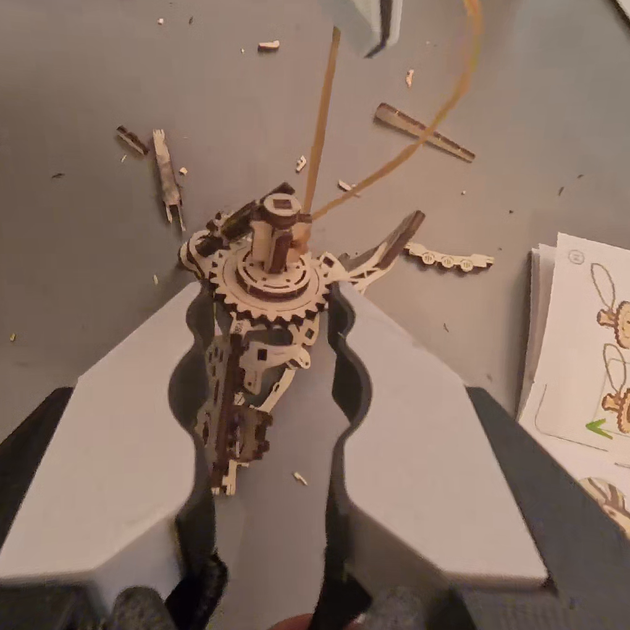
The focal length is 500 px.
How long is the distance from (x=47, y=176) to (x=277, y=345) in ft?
0.467

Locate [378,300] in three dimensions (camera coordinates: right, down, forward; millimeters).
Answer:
(26, -6, 218)

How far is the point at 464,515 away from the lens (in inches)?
2.80

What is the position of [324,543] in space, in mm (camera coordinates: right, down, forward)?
(2, 83, 177)

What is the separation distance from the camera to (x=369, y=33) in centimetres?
9.8

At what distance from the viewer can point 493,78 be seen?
278 millimetres

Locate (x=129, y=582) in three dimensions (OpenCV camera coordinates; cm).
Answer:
(-2.4, 3.5, 6.1)

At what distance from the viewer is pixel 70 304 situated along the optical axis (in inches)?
7.76

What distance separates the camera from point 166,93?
245mm

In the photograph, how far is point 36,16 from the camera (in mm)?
252

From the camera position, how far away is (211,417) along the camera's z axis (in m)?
0.155

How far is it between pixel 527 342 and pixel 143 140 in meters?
0.196

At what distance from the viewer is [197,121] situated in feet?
0.791

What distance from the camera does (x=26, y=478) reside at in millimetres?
70
